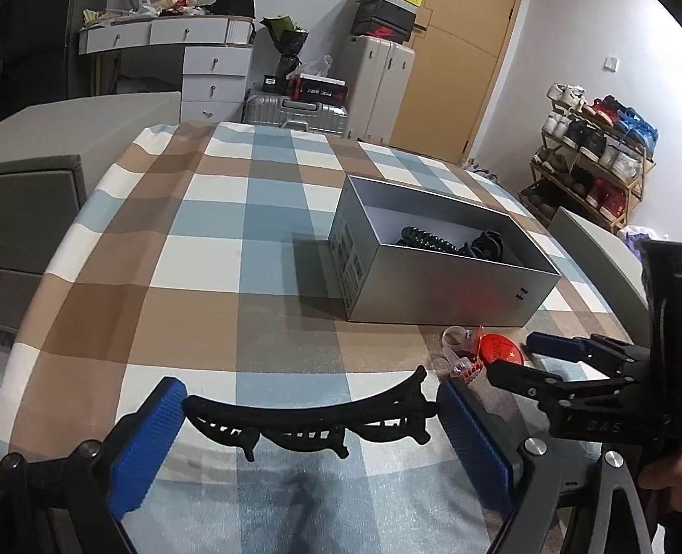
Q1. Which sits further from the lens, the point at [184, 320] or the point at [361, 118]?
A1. the point at [361, 118]

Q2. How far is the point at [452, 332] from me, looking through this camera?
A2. 9.1 inches

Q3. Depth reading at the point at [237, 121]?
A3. 58.8 inches

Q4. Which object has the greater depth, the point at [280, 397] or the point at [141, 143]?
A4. the point at [141, 143]

